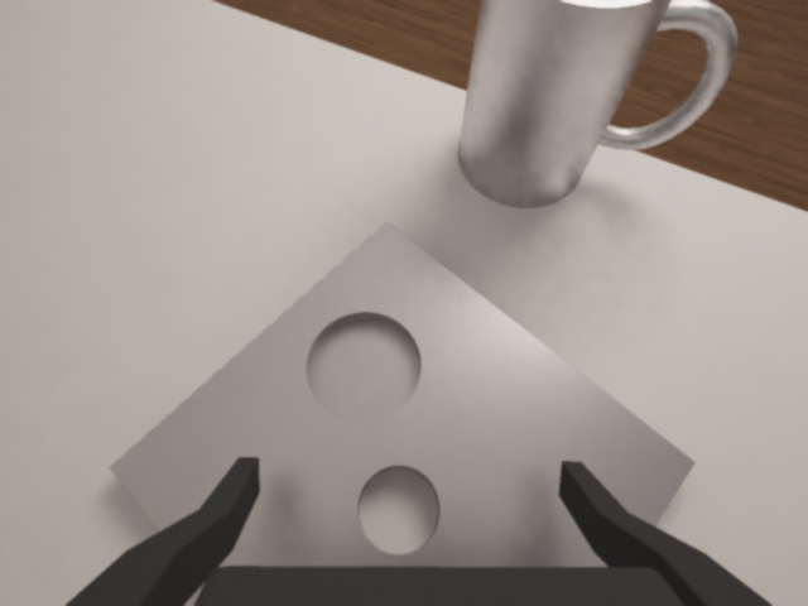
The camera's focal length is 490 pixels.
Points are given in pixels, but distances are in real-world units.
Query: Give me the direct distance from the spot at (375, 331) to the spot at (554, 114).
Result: approx. 0.115 metres
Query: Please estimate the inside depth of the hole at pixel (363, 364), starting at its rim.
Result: approx. 0.009 metres
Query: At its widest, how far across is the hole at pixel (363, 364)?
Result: approx. 0.047 metres
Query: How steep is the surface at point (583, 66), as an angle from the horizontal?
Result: approx. 90 degrees
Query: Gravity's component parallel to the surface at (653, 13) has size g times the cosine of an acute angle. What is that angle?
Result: approx. 1 degree
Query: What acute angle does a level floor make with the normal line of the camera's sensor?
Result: approx. 65 degrees
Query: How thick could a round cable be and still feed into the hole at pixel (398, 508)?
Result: approx. 0.030 metres
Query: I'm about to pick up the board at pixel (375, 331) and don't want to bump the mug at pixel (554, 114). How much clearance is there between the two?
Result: approx. 0.051 metres
